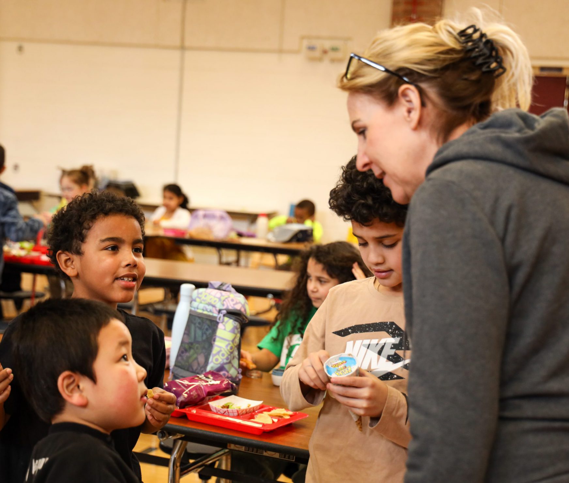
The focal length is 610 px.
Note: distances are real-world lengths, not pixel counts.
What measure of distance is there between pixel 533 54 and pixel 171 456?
8.55m

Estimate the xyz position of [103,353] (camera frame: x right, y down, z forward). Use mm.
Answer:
(-357, 221, 1211)

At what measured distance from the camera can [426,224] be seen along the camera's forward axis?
2.66 feet

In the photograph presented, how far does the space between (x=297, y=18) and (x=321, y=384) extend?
8.93 meters

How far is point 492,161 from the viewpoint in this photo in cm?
85

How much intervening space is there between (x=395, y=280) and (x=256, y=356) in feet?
3.84

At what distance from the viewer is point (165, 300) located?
5395 mm

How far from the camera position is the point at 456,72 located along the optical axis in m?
0.97

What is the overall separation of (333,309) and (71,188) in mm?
5022

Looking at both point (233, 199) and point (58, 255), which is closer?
point (58, 255)

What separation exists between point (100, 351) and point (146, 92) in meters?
9.58

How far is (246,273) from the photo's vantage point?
4641mm

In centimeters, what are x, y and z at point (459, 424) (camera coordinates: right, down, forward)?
(22, 23, 78)

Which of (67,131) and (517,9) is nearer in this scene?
(517,9)

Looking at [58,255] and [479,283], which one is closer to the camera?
[479,283]

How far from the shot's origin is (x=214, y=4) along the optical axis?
32.3 ft

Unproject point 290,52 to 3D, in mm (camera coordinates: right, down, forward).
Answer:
(90, -2970, 9656)

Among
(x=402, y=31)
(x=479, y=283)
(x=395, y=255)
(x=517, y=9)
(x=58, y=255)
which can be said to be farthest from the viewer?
(x=517, y=9)

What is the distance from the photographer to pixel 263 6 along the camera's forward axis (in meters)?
9.67

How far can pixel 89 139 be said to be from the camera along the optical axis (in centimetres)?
1054

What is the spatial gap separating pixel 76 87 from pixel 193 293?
929 cm

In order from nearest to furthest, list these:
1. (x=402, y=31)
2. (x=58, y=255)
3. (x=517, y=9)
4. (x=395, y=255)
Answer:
(x=402, y=31)
(x=395, y=255)
(x=58, y=255)
(x=517, y=9)

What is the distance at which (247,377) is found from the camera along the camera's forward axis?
2.45 meters
